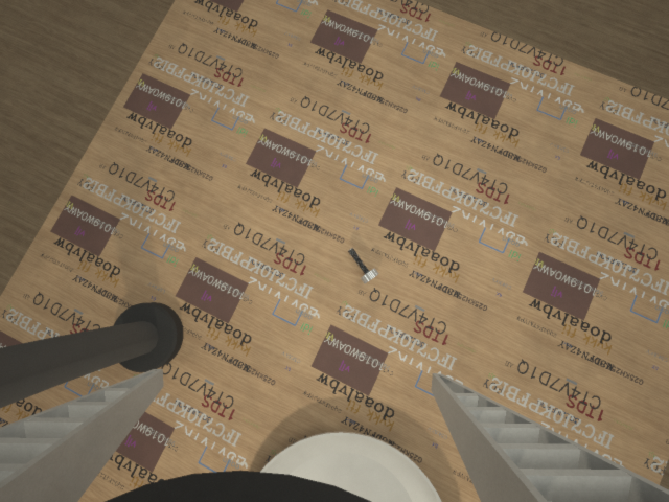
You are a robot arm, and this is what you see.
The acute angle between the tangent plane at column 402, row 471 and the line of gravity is 66 degrees.
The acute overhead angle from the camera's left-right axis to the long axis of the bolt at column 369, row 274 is 55 degrees.
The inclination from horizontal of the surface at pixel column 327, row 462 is 0 degrees.
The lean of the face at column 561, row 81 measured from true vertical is 90 degrees.
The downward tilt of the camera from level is 83 degrees.
